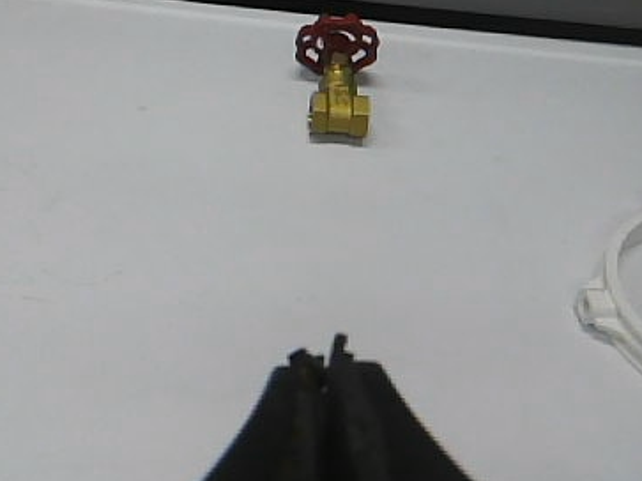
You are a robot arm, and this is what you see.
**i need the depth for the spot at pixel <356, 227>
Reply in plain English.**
From the viewpoint of this photo, the spot at pixel <356, 227> is 0.466 m away.

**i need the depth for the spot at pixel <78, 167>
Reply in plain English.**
From the viewpoint of this photo, the spot at pixel <78, 167> is 0.467 m away.

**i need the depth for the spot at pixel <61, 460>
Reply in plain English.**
From the viewpoint of this photo, the spot at pixel <61, 460> is 0.354 m away.

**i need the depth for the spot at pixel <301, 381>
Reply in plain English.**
From the viewpoint of this photo, the spot at pixel <301, 381> is 0.119 m away.

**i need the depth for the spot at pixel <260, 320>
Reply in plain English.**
From the viewpoint of this photo, the spot at pixel <260, 320> is 0.415 m away.

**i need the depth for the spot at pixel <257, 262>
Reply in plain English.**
From the viewpoint of this photo, the spot at pixel <257, 262> is 0.439 m away.

